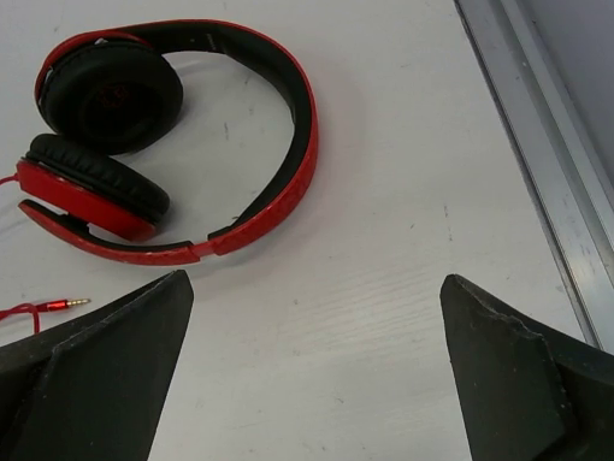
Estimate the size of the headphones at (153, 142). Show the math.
True span ≈ 16.7 cm
Edges: (31, 142), (317, 142)
Apparent span = 317 − 31 = 286 px
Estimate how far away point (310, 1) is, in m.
0.37
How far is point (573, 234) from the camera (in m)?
0.29
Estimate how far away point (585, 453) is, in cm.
6.8
